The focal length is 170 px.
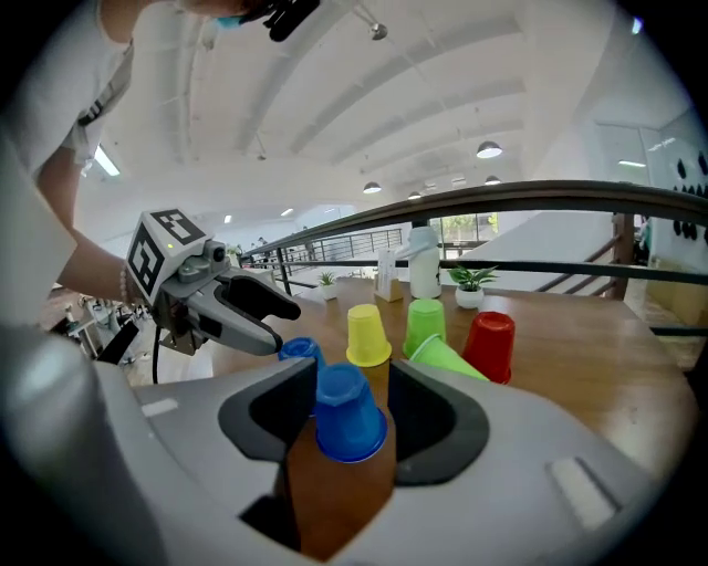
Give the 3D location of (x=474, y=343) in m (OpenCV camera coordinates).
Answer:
(0.139, 0.073, 0.159)

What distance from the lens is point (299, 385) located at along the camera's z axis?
0.085 metres

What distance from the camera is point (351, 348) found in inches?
9.85

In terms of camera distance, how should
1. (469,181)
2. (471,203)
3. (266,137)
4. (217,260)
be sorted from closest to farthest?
(217,260)
(471,203)
(266,137)
(469,181)

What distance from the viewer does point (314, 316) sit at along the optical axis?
43.7cm

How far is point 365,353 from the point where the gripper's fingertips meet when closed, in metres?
0.144

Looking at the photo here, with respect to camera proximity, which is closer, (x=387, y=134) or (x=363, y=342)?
(x=363, y=342)

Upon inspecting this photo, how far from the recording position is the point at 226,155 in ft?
9.200

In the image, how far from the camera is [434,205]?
49.0 centimetres

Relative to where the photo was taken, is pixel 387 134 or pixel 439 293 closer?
pixel 439 293

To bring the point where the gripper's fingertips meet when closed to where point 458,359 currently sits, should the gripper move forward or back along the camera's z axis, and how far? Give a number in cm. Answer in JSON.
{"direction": "forward", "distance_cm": 3.4}

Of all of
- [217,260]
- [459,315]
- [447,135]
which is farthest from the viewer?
[447,135]

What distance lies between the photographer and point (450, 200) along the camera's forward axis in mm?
450

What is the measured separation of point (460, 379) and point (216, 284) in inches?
8.75

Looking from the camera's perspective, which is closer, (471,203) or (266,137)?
(471,203)

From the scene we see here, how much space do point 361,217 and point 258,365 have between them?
2.180 ft

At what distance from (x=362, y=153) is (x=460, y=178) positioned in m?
3.127

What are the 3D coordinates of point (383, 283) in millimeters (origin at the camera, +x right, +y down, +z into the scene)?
(93, 13, 486)

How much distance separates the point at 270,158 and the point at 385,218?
175.73 inches

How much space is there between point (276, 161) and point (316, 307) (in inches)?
182.70

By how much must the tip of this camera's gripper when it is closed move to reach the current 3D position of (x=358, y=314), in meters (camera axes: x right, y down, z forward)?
(0.017, -0.002, 0.134)

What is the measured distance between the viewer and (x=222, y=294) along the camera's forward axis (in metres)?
0.159

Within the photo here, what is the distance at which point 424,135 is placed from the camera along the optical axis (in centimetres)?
319.9

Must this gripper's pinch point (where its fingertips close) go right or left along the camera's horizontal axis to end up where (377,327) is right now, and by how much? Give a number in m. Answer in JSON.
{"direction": "right", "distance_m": 0.045}

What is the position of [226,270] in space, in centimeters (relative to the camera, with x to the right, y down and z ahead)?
(-15.6, -1.1, 18.0)

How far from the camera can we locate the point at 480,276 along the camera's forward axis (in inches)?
11.85

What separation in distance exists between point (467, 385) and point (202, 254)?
0.839 ft
